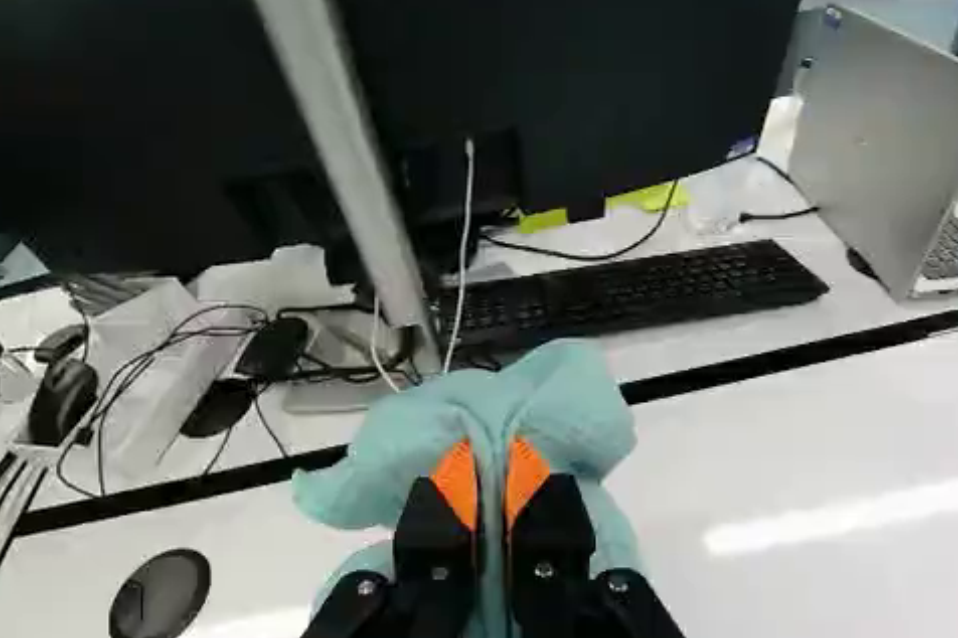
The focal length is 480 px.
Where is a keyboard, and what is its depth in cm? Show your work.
Pixel: (641, 296)
Edge pixels: (465, 322), (803, 266)
Size in pixels = √((803 - 465)² + (322 - 266)²) = 343 px
Real size ≈ 39.8 cm
Distance from the camera = focal length · real size / size in pixels = 480 · 39.8 / 343 = 55.7 cm
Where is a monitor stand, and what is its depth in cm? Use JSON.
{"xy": [339, 121], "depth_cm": 31.7}
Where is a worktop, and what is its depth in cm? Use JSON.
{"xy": [832, 626], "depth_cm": 33.6}
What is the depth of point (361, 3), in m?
0.34
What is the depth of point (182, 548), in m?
0.44
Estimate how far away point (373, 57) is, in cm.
36.5
